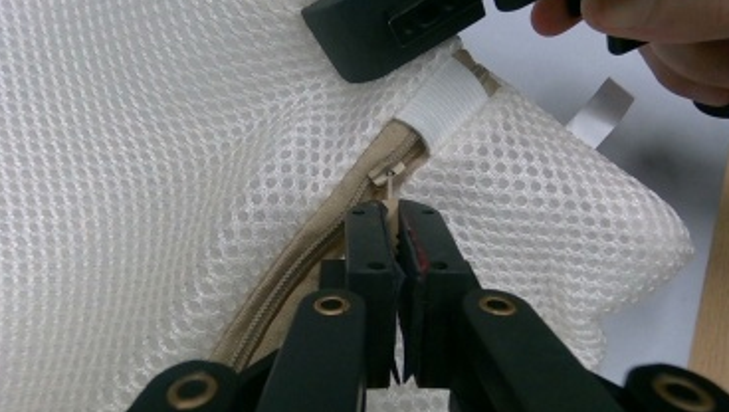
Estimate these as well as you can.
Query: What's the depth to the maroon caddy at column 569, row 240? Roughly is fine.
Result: This photo doesn't show any maroon caddy.
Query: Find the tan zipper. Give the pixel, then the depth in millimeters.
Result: column 317, row 248, 118mm
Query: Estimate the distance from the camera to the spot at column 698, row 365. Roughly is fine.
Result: The spot at column 698, row 365 sits 171mm from the camera.
